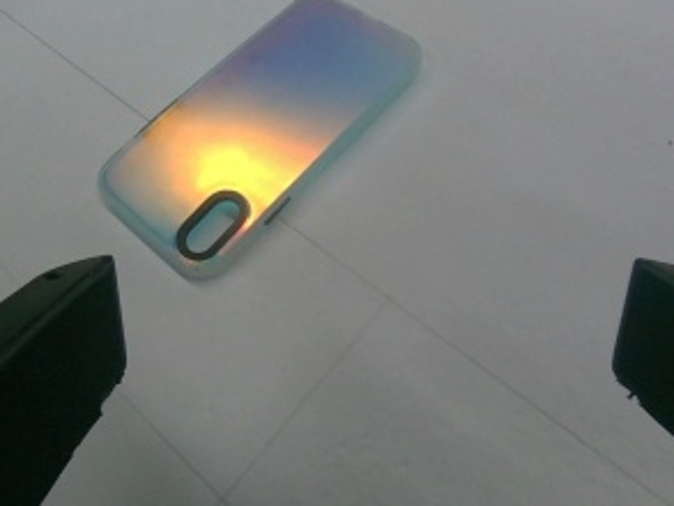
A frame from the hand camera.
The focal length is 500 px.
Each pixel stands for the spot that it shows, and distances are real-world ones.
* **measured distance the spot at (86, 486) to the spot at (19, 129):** 172 millimeters.
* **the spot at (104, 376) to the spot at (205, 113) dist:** 171 millimeters.
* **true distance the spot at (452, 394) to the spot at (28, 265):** 182 millimeters.
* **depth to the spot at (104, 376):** 82 millimeters.
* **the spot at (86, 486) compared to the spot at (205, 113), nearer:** The spot at (86, 486).
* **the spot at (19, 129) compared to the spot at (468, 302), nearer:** The spot at (468, 302).
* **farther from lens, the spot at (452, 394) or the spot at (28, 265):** The spot at (28, 265).
